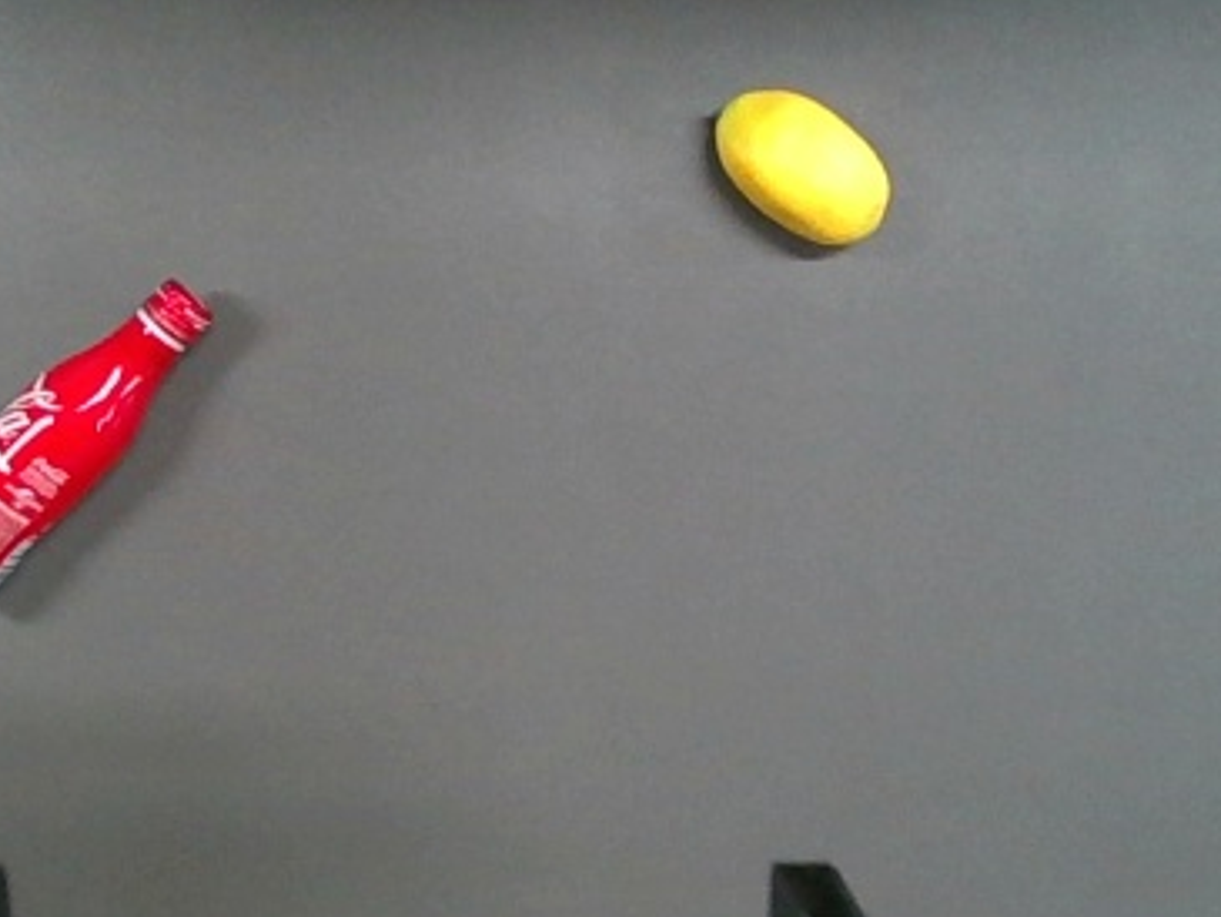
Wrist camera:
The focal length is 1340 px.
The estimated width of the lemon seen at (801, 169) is 5.0 cm.
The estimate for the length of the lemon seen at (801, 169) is 8.2 cm.
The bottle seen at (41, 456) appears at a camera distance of 54.8 cm.
